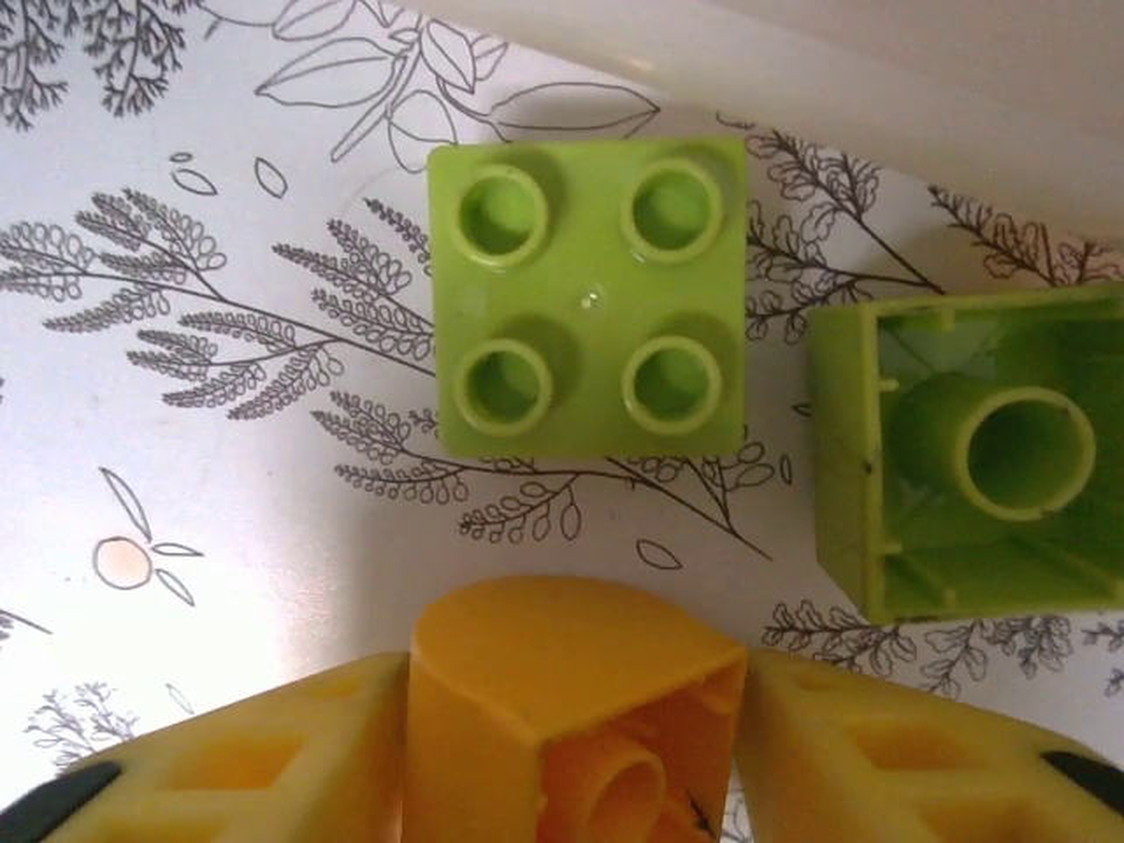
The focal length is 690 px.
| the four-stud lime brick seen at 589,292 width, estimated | 0.031 m |
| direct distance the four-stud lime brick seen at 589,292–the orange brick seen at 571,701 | 0.039 m |
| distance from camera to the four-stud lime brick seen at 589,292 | 0.067 m |
